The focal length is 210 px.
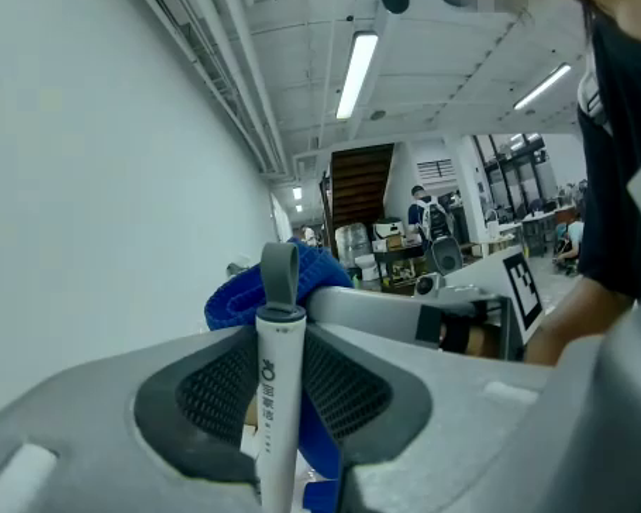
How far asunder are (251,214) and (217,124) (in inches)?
46.66

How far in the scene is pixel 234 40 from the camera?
111.4cm

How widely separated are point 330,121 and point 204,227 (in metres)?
2.654

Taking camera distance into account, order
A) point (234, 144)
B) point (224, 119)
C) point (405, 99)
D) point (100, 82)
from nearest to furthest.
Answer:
point (100, 82)
point (224, 119)
point (234, 144)
point (405, 99)

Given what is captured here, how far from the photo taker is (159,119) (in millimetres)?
773

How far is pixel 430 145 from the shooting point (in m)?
3.666

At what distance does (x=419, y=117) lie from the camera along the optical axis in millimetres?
3186

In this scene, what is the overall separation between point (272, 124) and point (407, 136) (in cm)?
258.4

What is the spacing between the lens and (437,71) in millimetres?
2015

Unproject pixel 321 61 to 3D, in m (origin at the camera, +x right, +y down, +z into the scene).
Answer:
(0.097, -1.948, 1.635)

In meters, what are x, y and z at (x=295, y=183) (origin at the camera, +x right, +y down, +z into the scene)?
(-0.486, -1.449, 4.077)

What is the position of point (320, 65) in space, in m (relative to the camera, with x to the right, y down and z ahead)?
(0.081, -1.946, 1.690)

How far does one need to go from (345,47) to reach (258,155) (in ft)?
5.894

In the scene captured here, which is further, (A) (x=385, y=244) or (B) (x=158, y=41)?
(A) (x=385, y=244)

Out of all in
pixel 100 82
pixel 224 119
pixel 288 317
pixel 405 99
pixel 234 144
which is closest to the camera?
pixel 288 317

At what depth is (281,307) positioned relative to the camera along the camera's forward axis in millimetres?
104

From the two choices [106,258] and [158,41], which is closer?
[106,258]

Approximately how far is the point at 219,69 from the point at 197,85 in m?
0.227

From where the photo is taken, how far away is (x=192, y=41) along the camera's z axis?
956 mm

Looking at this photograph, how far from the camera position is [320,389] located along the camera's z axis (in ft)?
0.338

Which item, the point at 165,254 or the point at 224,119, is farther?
the point at 224,119

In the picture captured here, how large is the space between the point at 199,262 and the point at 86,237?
2.395 ft

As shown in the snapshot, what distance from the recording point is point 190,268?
1031 mm
